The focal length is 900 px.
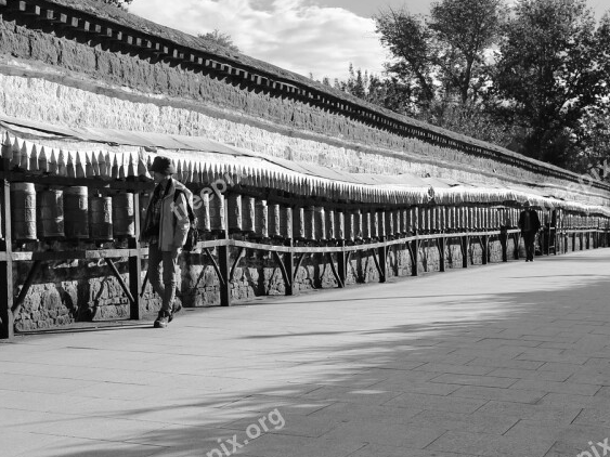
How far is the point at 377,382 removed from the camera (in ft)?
20.2

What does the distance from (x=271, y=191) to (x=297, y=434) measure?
935 cm

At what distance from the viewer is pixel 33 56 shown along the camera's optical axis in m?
10.4

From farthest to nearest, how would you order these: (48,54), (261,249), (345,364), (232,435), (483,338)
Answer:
(261,249) > (48,54) > (483,338) > (345,364) > (232,435)

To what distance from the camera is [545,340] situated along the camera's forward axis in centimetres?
833

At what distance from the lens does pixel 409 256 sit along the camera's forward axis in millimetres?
20984

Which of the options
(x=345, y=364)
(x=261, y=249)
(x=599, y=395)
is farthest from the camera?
(x=261, y=249)

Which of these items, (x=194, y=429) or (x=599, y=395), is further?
(x=599, y=395)

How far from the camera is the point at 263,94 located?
16526mm

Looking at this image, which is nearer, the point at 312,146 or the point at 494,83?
the point at 312,146

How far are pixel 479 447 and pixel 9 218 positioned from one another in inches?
220

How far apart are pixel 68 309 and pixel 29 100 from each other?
2.46m

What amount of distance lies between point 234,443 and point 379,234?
46.0ft

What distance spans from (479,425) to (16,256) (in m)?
5.26

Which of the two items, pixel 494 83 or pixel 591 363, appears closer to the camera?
pixel 591 363

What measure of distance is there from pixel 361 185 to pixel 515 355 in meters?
8.69

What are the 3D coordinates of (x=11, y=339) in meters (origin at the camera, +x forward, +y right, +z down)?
(8.42, -2.79, 1.06)

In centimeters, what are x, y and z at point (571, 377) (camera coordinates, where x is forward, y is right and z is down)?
(644, 187, 105)

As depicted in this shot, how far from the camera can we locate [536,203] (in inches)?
1194

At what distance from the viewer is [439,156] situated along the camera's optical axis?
90.2ft

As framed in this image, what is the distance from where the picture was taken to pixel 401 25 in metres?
61.3

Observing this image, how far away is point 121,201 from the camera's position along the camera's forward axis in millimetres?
10118

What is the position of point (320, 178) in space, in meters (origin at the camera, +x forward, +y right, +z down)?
(13.79, 0.23, -0.77)
